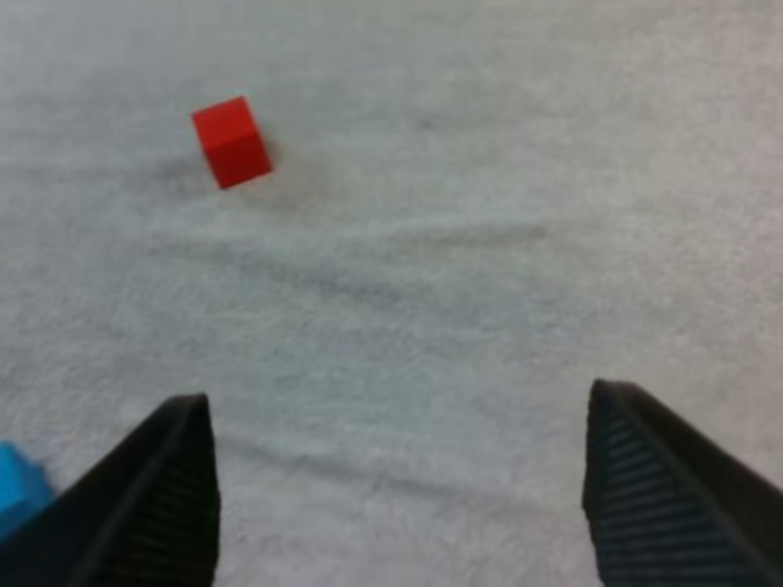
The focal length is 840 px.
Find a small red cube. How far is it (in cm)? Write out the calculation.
Position in the image: (226, 128)
Edge pixels: (218, 105), (246, 181)
Size in pixels = √((246 - 218)² + (181 - 105)²) = 81 px
Actual size ≈ 5.4 cm
Distance = focal length × actual size / size in pixels = 840 × 5.4 / 81 = 56.0 cm
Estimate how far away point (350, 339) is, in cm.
47.6
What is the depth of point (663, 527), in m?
0.095
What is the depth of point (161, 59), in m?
0.682
